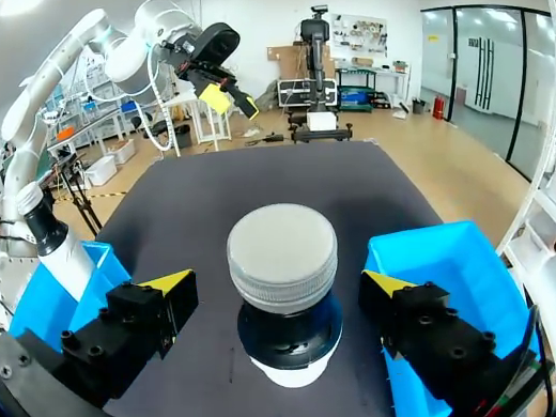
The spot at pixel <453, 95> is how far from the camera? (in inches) Looks like 105.3 in.
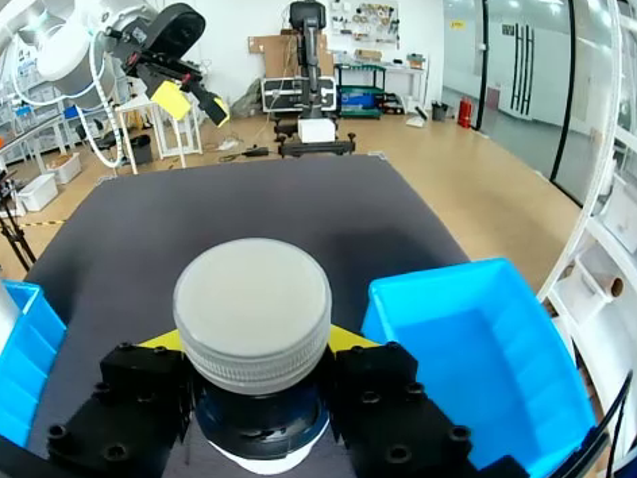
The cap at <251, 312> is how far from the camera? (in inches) Looks like 2.4 in.
